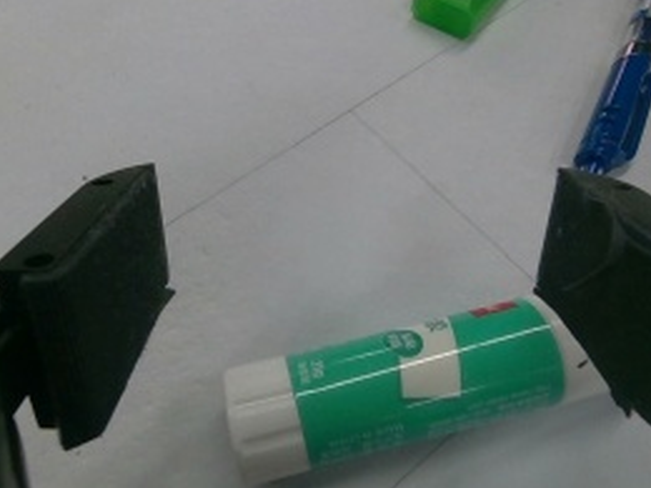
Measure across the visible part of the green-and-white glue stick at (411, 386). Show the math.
Actual span ≈ 2.2 cm
Opposite edges: (398, 331), (424, 436)
Apparent span = sqrt((424 - 398)^2 + (436 - 331)^2) = 108 px
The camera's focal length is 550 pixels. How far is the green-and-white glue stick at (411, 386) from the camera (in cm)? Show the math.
Distance = focal length * actual span / apparent span = 550 * 2.2 / 108 = 11.2 cm
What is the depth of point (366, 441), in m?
0.113
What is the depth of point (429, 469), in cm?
12.8
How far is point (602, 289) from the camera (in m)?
0.087
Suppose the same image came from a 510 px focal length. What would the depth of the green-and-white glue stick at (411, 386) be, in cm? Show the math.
Distance = focal length * actual span / apparent span = 510 * 2.2 / 108 = 10.4 cm
